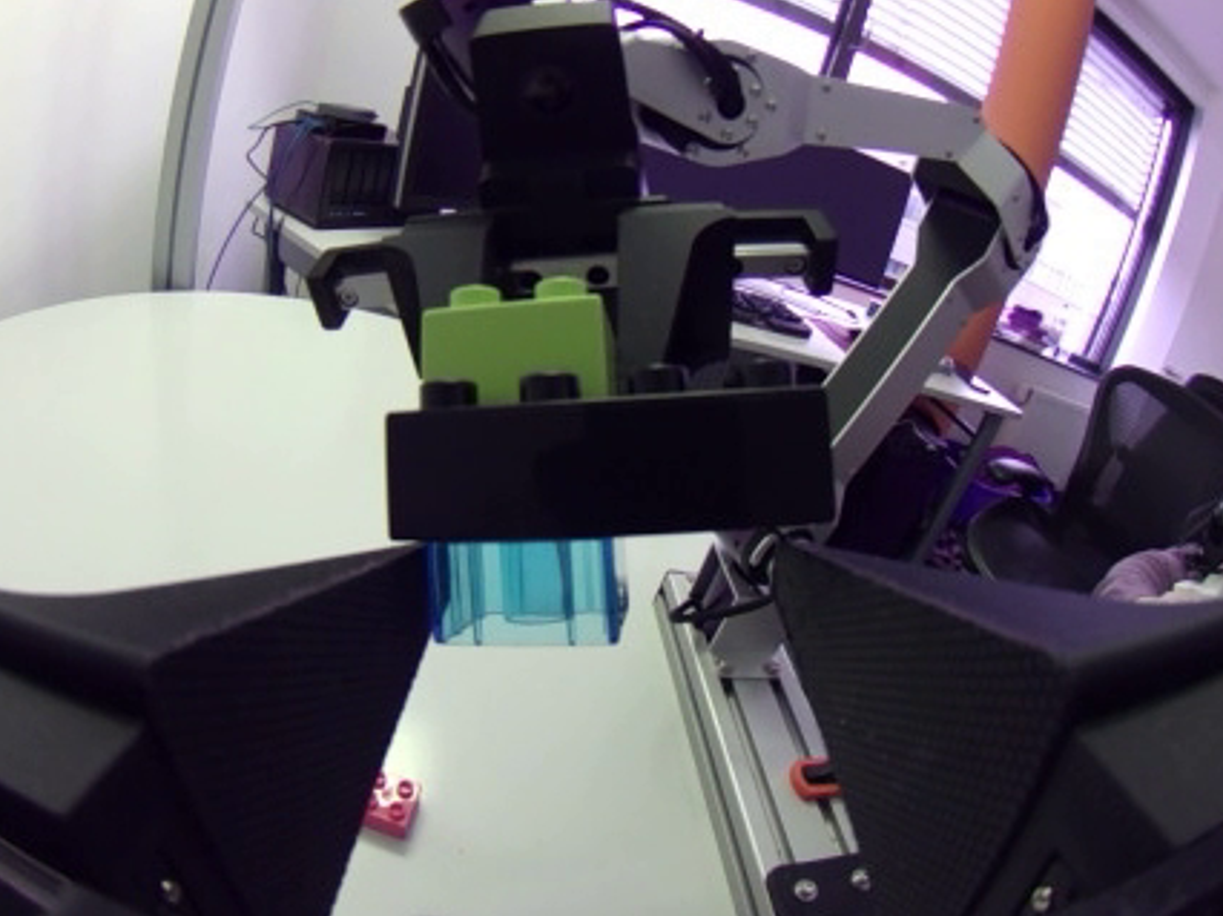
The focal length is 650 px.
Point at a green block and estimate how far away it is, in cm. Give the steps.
Pixel: (498, 337)
Endpoints: (424, 347), (610, 334)
Apparent span = √((610 − 424)² + (347 − 334)²) = 186 px
Actual span ≈ 3.1 cm
Depth = focal length × actual span ÷ apparent span = 650 × 3.1 ÷ 186 = 10.8 cm
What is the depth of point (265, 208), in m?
1.27
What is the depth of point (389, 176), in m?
1.33
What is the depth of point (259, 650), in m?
0.06
